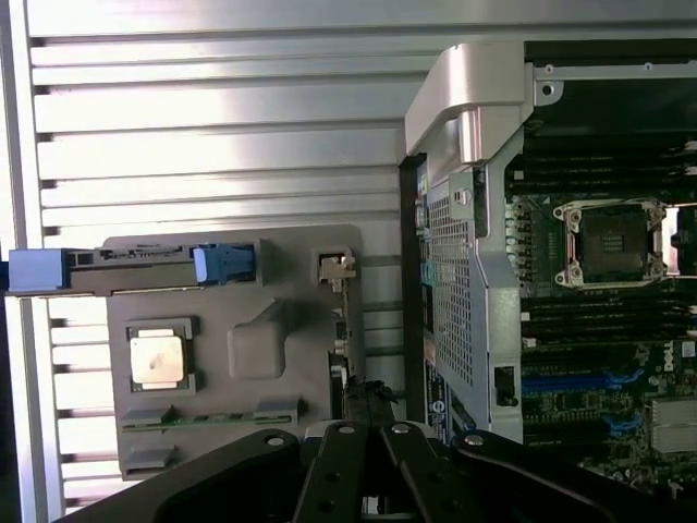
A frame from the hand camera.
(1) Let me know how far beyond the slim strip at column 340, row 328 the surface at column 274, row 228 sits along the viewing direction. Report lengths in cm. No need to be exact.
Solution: 7
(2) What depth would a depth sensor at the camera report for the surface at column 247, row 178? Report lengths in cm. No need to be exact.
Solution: 37
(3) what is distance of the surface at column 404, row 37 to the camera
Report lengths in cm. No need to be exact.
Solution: 37
